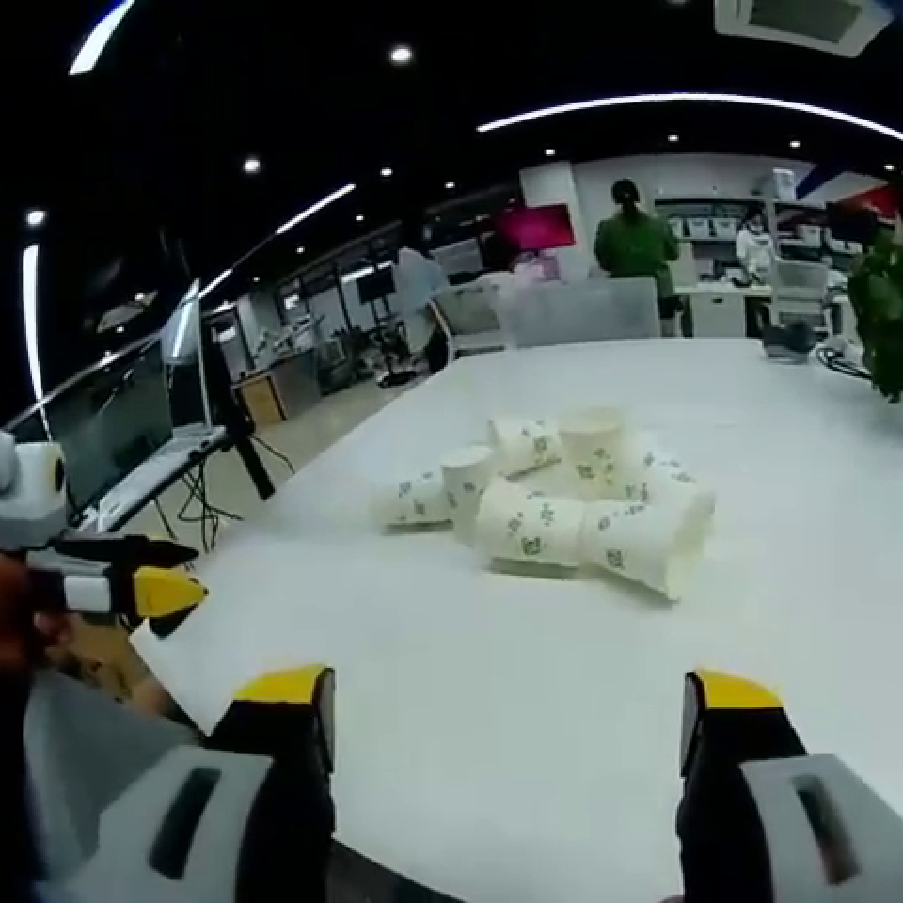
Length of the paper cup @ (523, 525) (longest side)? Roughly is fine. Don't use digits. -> Eighty-three millimetres.
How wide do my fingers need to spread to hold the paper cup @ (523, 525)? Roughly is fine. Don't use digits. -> Fifty-seven millimetres.
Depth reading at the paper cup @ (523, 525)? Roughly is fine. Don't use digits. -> Three hundred ten millimetres.
